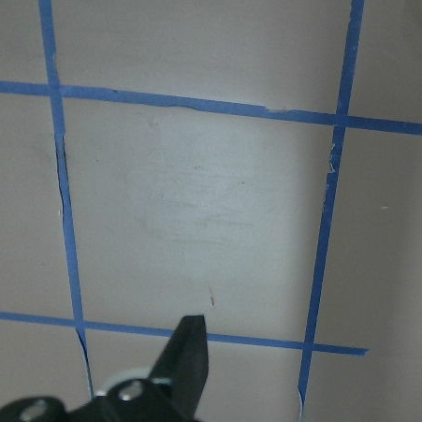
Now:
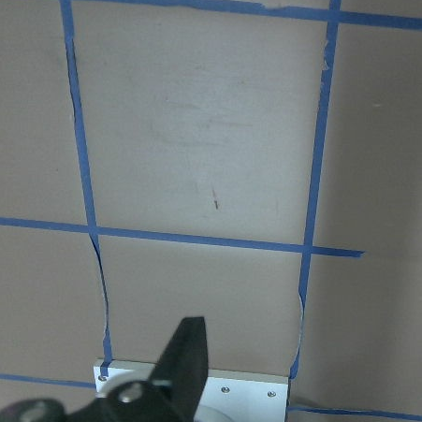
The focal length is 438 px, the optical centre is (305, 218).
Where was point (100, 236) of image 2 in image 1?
[87, 330]
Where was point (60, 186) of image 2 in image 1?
[45, 280]
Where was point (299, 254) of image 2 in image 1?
[300, 351]
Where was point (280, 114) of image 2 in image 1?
[282, 214]
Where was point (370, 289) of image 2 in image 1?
[373, 386]
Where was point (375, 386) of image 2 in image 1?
out of view
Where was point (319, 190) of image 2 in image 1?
[322, 289]
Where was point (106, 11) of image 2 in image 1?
[99, 110]
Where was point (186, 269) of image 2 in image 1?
hidden
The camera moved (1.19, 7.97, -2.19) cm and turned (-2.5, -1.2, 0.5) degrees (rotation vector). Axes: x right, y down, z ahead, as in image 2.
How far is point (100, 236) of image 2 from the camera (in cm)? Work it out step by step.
In image 1: (87, 330)
Lens distortion: small
Corrected for the turn = (87, 330) rotated by (2.5, 1.2, -0.5) degrees = (101, 311)
Disparity in y = 311 - 236 = 75 px
Pixels from centre = 311 - 218 = 93 px
Depth = (focal length · move down - pixels from centre · move ahead) / disparity = (438 · 7.97 - 93 · (-2.19)) / 75 = (3490.86 - (-203.67)) / 75 = 3694.53 / 75 = 49.3 cm
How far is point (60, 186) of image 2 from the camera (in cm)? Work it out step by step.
In image 1: (45, 280)
Lens distortion: small
Corrected for the turn = (45, 280) rotated by (2.5, 1.2, -0.5) degrees = (59, 262)
Disparity in y = 262 - 186 = 76 px
Pixels from centre = 262 - 218 = 44 px
Depth = (focal length · move down - pixels from centre · move ahead) / disparity = (438 · 7.97 - 44 · (-2.19)) / 76 = (3490.86 - (-96.36)) / 76 = 3587.22 / 76 = 47.2 cm
